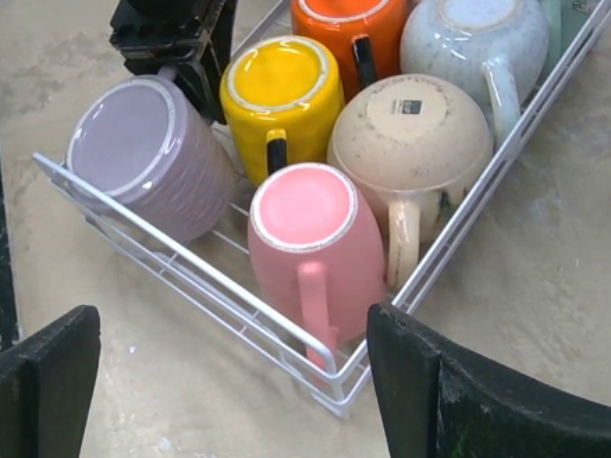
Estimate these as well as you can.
How far laterally do the gripper fingers have to travel to be aligned with the yellow mug at (x=280, y=88)? In mm, please. Number only. Positive means right.
31
How far back from the lens is the yellow mug at (x=280, y=88)? In mm, please. Number only.
365
Give the straight-line distance between the rack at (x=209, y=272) and the tool tip. In mm, please. Number only.
150
The pink mug at (x=315, y=240), relative to the gripper: left side or right side?
right
Work out how far left or right the orange mug at (x=348, y=4) is from the claw. In mm, please. Number only. Count right as positive.
82
depth of the pink mug at (x=315, y=240)
In mm, please. Number only.
282
